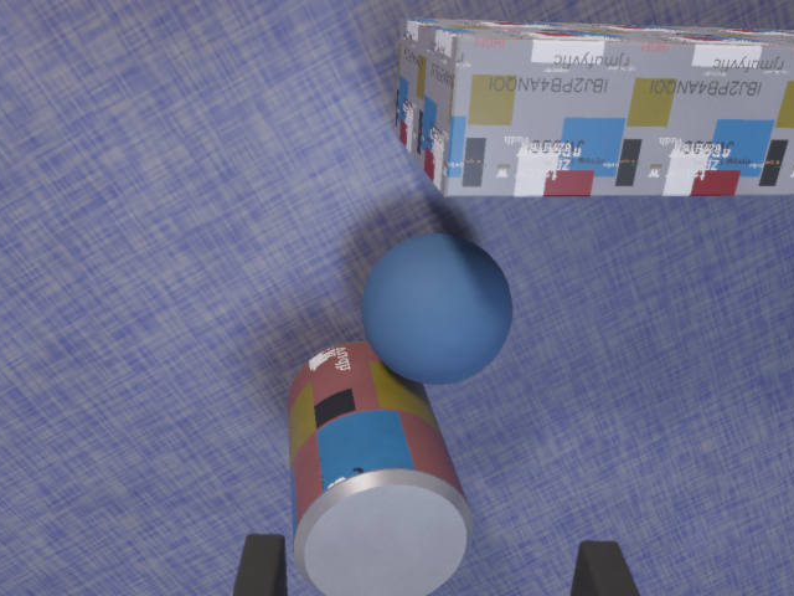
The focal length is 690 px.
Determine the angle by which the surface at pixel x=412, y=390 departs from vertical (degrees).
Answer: 1
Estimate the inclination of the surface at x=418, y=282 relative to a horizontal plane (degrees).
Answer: 51
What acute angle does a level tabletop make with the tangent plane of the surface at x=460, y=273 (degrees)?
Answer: 51
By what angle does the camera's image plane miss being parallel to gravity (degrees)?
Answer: 63
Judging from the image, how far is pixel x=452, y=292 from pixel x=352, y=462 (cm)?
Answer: 8.0
